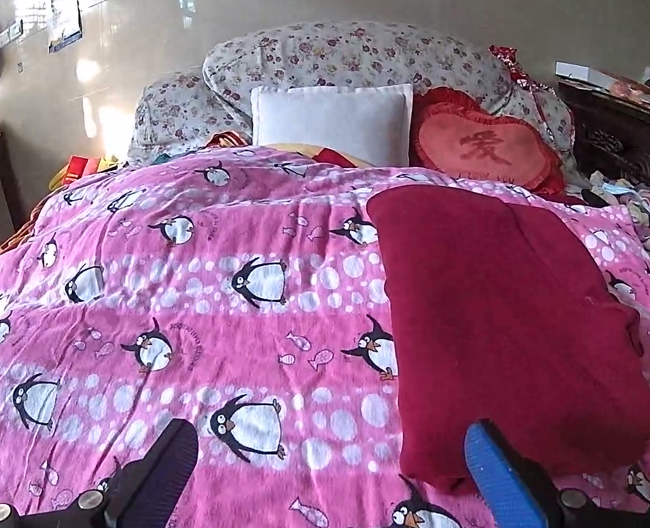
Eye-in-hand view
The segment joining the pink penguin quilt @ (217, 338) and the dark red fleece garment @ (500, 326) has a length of 8.5 in.
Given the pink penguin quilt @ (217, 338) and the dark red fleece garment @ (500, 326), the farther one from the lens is the pink penguin quilt.
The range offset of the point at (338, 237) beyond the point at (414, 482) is 7.0 in.
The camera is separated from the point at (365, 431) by 8.4 in.
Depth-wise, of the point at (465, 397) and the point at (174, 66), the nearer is the point at (465, 397).
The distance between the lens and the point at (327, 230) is 14.3 in.
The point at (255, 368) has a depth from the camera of 10.4 in.
